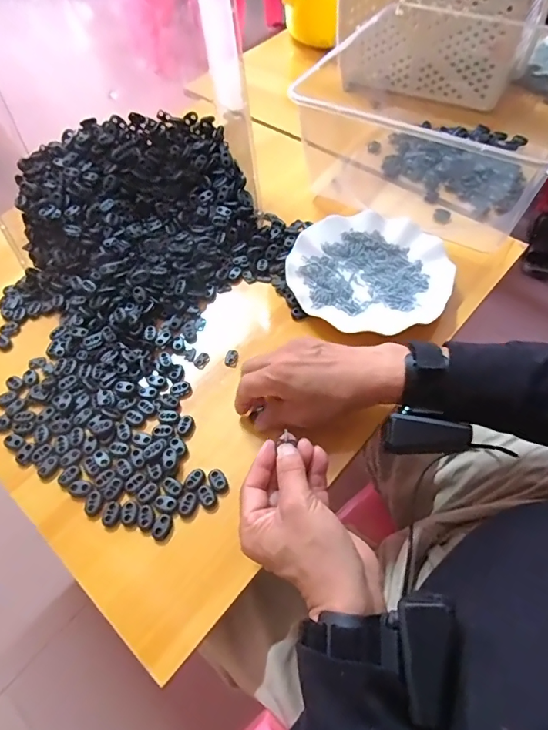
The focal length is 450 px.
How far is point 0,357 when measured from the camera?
0.500 metres

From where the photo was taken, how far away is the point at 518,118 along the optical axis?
0.801 meters

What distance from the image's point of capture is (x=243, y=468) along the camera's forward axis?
41.9 centimetres

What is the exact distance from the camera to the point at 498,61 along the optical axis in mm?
665

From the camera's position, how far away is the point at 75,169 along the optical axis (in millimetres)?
561

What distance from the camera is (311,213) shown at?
649mm

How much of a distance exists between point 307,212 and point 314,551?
1.626 feet

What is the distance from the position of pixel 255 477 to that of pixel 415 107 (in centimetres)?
69.9

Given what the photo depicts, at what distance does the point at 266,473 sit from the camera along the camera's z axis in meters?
0.364

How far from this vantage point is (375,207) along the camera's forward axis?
61.4 cm

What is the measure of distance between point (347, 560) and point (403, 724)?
0.300 ft

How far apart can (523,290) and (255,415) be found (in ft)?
3.365

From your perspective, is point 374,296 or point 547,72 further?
point 547,72

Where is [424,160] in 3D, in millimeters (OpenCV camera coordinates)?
(213, -290, 638)

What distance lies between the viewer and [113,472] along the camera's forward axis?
16.31 inches

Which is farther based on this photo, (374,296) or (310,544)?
(374,296)

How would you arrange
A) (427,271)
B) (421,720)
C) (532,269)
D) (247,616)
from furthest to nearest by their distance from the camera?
(532,269), (427,271), (247,616), (421,720)

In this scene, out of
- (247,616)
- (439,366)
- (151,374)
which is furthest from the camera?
(151,374)

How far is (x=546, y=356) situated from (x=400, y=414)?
0.125 meters

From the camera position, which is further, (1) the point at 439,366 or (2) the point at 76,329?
(2) the point at 76,329

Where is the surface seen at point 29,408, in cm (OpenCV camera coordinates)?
(-25.0, 4.5, 45.9)

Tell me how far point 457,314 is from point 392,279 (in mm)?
84

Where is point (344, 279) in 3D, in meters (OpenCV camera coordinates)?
(0.083, -0.100, 0.529)
